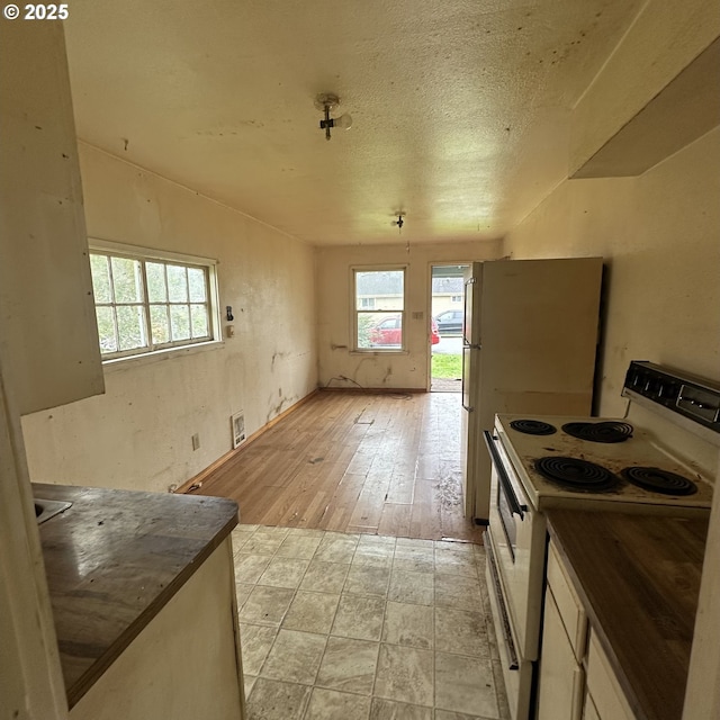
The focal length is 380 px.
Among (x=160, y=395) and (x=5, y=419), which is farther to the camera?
(x=160, y=395)

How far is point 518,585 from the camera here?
125 centimetres

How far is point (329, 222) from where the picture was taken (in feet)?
13.9

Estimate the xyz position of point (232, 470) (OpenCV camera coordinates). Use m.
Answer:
(-1.11, 0.96, 3.32)

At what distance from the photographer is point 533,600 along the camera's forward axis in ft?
3.63

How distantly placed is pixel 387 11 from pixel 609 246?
5.35 ft

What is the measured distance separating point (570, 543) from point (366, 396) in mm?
5019

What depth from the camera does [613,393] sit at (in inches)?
80.0

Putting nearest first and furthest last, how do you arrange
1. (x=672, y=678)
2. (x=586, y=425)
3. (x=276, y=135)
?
(x=672, y=678) < (x=586, y=425) < (x=276, y=135)

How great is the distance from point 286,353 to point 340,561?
317 centimetres

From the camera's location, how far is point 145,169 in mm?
2494

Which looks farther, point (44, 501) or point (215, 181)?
point (215, 181)

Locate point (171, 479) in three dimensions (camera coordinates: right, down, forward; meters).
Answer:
(-1.38, 0.88, 2.80)

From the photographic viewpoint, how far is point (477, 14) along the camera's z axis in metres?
1.18

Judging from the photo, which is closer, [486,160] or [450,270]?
[486,160]

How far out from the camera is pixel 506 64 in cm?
144

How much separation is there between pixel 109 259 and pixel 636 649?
2806 mm

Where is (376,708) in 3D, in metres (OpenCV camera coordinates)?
(0.06, 1.27, 1.39)

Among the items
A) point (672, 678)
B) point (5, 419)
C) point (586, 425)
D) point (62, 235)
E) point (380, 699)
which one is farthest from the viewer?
point (586, 425)

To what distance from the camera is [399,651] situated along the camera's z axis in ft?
5.28

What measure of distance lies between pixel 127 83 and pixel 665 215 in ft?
7.33

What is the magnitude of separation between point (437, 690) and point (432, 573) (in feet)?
2.07

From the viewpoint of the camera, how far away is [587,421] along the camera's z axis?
1.76 meters
